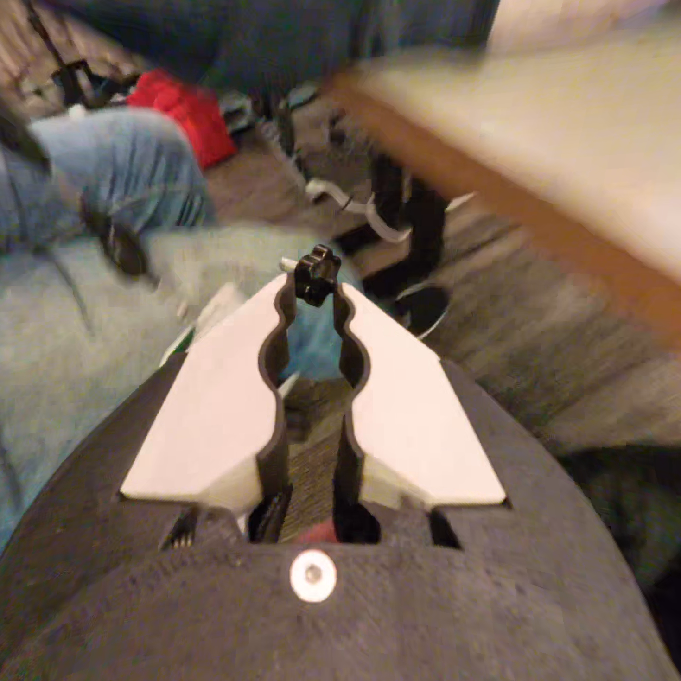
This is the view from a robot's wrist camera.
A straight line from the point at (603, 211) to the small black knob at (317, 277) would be 10 centimetres long.
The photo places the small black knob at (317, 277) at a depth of 13 centimetres.
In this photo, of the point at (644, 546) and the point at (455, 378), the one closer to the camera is the point at (455, 378).
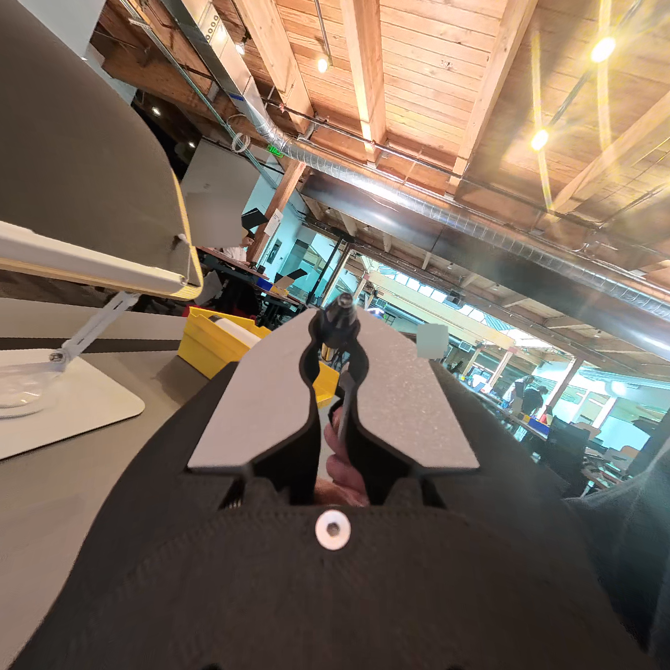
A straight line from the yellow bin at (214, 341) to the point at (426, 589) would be 54 centimetres long.
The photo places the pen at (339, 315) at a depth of 11 centimetres.
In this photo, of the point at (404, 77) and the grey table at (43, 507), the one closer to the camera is the grey table at (43, 507).
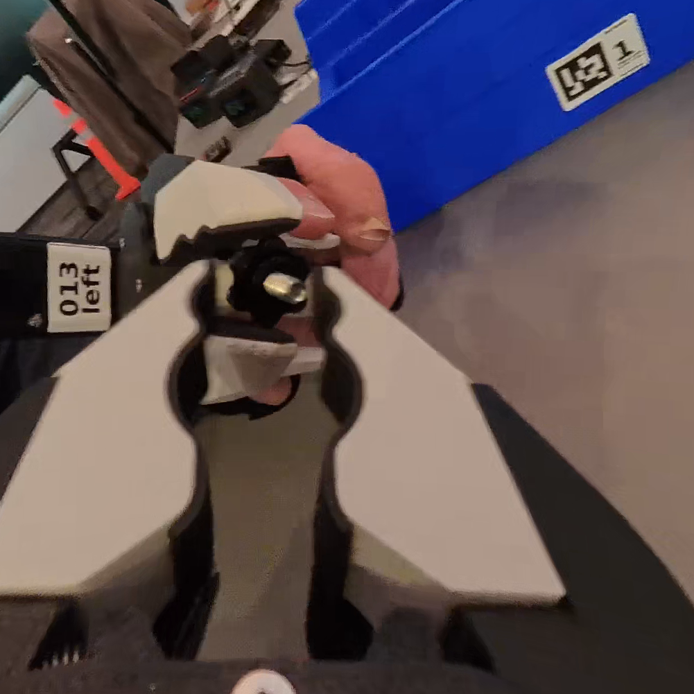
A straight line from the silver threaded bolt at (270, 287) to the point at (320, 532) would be 7 centimetres long.
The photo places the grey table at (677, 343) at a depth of 22 centimetres.
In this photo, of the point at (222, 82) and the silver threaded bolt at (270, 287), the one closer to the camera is the silver threaded bolt at (270, 287).
